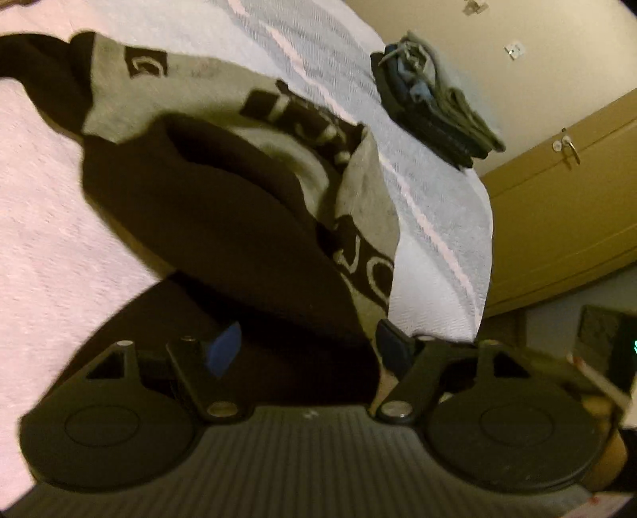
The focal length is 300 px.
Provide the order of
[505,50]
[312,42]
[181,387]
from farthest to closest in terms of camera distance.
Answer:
[505,50] → [312,42] → [181,387]

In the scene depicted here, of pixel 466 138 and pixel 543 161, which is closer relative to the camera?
pixel 466 138

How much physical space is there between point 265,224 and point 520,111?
1705 millimetres

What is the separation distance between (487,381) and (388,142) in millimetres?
412

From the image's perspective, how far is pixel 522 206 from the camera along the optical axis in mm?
1312

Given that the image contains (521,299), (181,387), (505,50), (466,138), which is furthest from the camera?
(521,299)

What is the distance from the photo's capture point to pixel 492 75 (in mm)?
1141

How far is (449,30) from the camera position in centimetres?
106.1

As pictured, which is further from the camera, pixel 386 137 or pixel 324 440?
pixel 386 137

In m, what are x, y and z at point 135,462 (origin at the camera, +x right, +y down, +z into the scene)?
(-0.036, 0.039, 0.041)

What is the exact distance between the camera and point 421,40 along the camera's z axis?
0.474 meters

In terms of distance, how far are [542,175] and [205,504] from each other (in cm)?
174.1

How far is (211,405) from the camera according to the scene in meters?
0.064

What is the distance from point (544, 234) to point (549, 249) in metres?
0.090

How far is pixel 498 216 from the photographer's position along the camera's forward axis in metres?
1.418

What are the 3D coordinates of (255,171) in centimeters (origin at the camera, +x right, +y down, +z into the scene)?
(-4.3, -6.3, 19.2)

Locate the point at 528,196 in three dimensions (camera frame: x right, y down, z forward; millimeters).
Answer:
(1119, -361, 1276)

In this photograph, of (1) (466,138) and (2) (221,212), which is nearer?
(2) (221,212)

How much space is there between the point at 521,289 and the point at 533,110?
39.83 inches

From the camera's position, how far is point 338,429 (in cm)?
5.7

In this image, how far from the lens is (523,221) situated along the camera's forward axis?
132.7 cm

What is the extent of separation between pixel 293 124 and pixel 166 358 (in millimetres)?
237

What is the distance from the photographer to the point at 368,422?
5.9 cm
